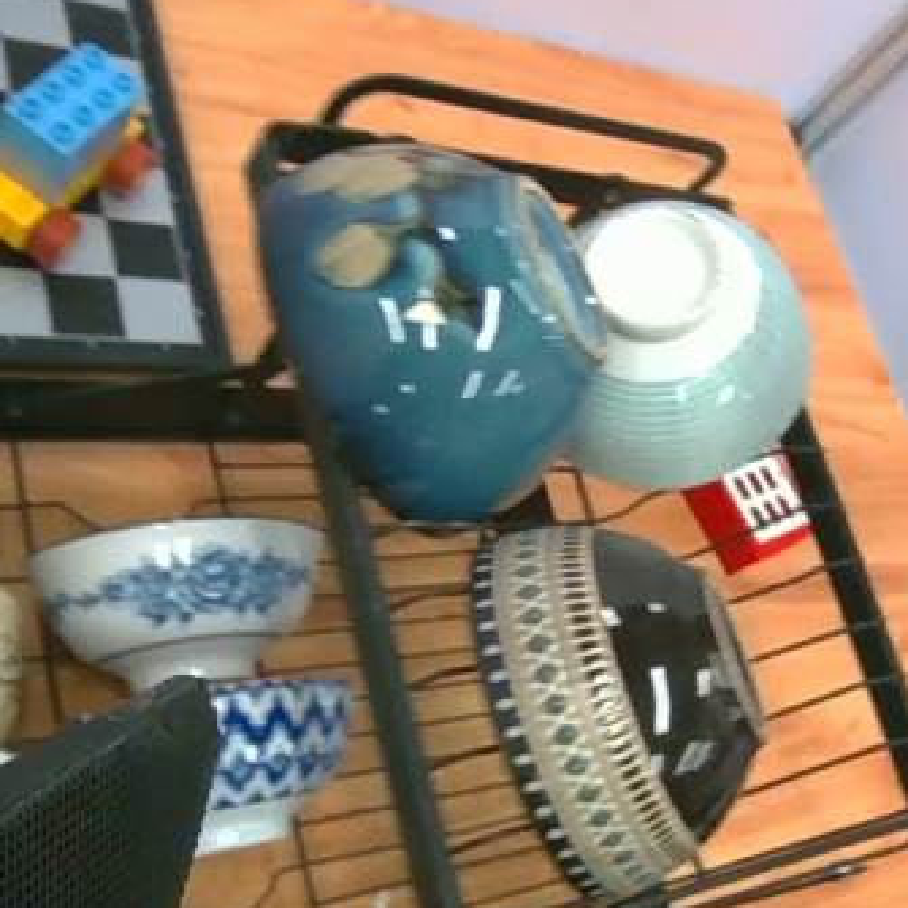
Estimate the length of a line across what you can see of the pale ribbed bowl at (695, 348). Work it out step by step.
True span ≈ 9.6 cm
Opposite edges: (688, 485), (699, 204)
Apparent span = √((699 - 688)² + (485 - 204)²) = 281 px
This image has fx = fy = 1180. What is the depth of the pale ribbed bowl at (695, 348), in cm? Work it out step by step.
Distance = focal length × true span / apparent span = 1180 × 9.6 / 281 = 40.3 cm
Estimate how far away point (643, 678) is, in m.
0.303
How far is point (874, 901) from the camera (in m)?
0.713
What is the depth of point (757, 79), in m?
1.000
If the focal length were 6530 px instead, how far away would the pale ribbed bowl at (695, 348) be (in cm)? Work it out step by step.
Distance = focal length × true span / apparent span = 6530 × 9.6 / 281 = 223.1 cm
